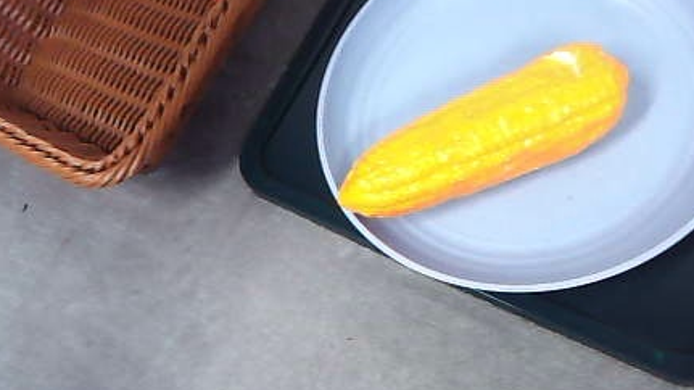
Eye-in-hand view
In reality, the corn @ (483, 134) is 1.7 in wide.
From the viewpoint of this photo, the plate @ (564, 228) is 13.6 in away.
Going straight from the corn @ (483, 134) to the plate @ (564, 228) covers 2.4 in.
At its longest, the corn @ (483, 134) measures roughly 5.4 in.
